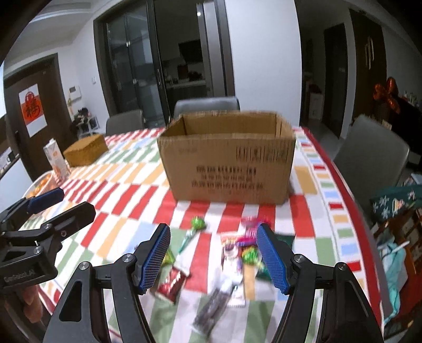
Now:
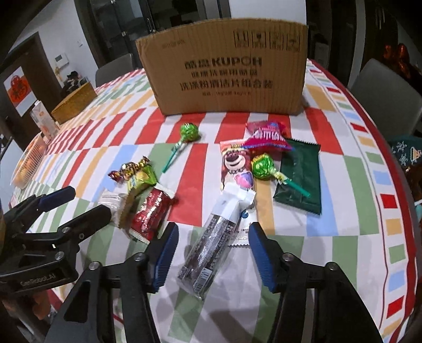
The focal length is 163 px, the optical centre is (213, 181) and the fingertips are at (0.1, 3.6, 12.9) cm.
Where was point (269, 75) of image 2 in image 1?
[261, 180]
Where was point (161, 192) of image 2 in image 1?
[179, 271]
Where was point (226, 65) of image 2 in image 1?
[229, 172]
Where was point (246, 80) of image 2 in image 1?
[243, 183]
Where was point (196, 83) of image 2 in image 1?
[204, 183]
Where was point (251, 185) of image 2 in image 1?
[241, 269]
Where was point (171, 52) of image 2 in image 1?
[185, 156]
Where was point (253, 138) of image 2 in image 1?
[244, 237]
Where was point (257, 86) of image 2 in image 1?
[251, 188]
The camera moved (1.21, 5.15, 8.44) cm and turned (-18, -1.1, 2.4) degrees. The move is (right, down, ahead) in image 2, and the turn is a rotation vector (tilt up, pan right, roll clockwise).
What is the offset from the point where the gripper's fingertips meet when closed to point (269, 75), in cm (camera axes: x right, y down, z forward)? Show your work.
In image 1: (261, 180)
Lens distortion: too large to triangulate
Depth ~ 17.5 cm
Right of the camera ~ 7.5 cm
Down from the camera ~ -14.2 cm
Offset = (right, down, depth) - fingertips = (7.5, -14.2, 17.5) - (0.1, 3.6, 12.9) = (7.4, -17.8, 4.6) cm
Between the fingers? no
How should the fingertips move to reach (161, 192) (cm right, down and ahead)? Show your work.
In image 1: (179, 271)
Lens distortion: too large to triangulate
Depth ~ 16.0 cm
Right of the camera = (x - centre x) * depth / focal length = (161 - 213) * 16.0 / 163 = -5.1 cm
Down from the camera = (y - centre y) * depth / focal length = (192 - 181) * 16.0 / 163 = 1.1 cm
Offset = (right, down, depth) - fingertips = (-5.1, 1.1, 16.0) - (0.1, 3.6, 12.9) = (-5.2, -2.5, 3.1) cm
Between the fingers? no
